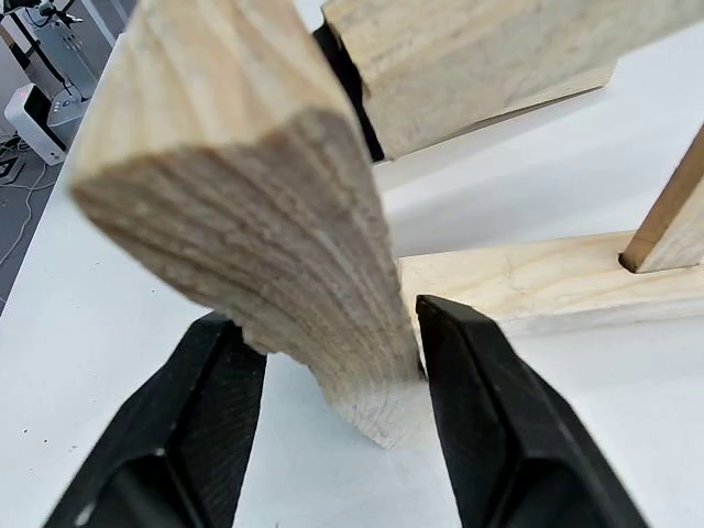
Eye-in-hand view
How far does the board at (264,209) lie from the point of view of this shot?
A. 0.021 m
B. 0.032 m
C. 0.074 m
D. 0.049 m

D.

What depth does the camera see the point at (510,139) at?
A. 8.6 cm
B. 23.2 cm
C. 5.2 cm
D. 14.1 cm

B.

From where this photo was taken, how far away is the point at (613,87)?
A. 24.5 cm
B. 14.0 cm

A.

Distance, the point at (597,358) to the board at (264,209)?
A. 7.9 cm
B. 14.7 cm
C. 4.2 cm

B.

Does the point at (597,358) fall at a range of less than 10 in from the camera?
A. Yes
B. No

A.

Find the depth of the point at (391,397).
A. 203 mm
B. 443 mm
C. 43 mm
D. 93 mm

D.

